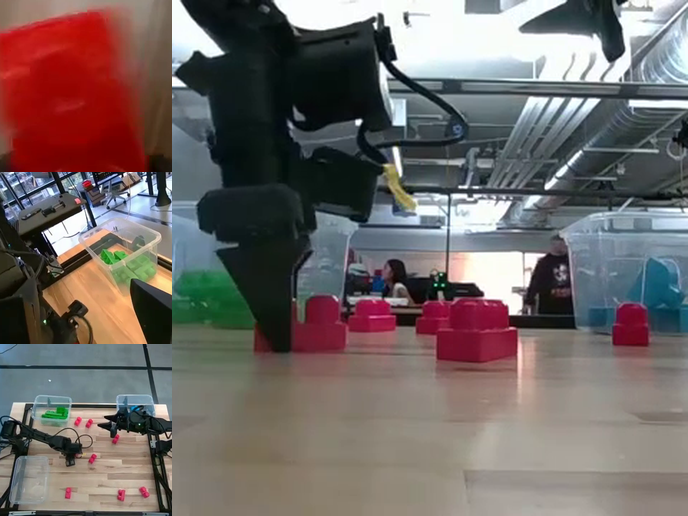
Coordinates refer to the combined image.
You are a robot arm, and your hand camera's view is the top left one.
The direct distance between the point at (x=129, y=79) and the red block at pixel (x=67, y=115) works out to 0.03 meters.
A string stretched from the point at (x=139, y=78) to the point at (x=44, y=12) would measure 0.03 meters.
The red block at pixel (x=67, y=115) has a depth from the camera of 0.08 meters.
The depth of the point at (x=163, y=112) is 0.11 meters.
